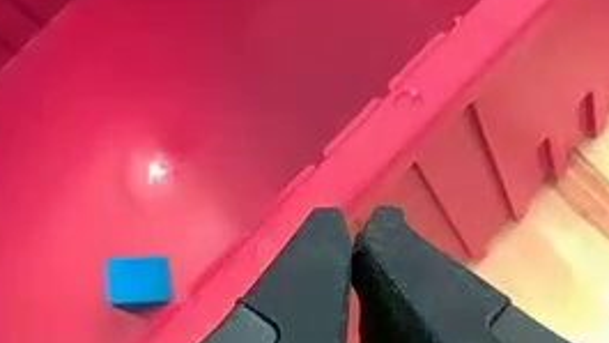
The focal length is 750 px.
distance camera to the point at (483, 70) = 7.4 inches.
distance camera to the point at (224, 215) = 15.8 inches.
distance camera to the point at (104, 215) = 16.9 inches.
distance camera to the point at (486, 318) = 2.9 inches.
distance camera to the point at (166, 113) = 17.3 inches.
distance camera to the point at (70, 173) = 17.7 inches.
